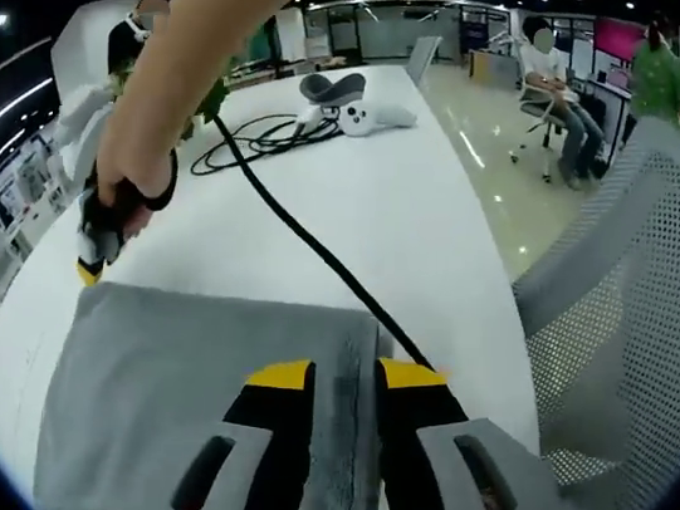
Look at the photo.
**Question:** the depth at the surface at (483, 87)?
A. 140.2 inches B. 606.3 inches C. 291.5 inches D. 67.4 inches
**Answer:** A

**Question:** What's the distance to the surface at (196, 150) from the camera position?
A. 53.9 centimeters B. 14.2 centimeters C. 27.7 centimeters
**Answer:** A

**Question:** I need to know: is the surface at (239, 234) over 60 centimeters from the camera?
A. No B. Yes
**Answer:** A

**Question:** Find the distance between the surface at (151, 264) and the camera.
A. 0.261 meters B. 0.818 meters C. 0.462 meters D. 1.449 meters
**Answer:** A

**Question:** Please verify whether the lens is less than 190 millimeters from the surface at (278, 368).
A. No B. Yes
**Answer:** B

